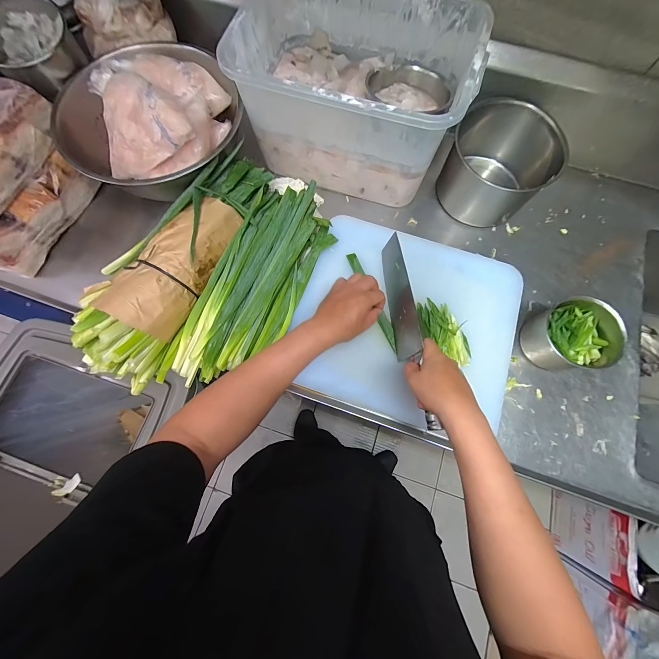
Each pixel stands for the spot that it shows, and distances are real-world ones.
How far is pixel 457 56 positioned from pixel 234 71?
411 millimetres

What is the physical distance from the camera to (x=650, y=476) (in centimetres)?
80.8

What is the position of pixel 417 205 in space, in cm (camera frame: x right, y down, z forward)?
(20.3, -28.6, 65.2)

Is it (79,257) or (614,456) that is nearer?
(614,456)

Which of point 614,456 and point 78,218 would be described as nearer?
point 614,456

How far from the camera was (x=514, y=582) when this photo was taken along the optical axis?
276 mm

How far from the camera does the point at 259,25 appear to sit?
49.5 cm

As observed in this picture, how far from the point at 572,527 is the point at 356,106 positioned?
1.50 m

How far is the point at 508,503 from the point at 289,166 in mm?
668

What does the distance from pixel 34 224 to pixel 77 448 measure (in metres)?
0.74

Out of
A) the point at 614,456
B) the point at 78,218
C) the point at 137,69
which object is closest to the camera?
the point at 614,456

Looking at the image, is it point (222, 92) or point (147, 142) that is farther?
point (222, 92)

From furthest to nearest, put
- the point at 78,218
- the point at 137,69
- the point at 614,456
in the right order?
the point at 78,218 → the point at 137,69 → the point at 614,456

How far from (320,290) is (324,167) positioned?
0.25 m

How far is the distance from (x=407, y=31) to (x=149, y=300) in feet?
2.18

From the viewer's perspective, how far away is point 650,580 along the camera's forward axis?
813 millimetres

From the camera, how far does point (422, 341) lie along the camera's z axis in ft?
1.39

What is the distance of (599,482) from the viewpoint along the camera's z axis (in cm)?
46.9

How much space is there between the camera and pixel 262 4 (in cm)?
48.8

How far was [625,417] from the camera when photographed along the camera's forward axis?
0.50 m

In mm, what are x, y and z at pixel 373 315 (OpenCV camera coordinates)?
(72, -23, 464)

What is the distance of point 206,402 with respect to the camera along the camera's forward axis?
337 mm

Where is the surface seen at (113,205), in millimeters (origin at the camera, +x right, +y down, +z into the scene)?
(-490, -281, 642)
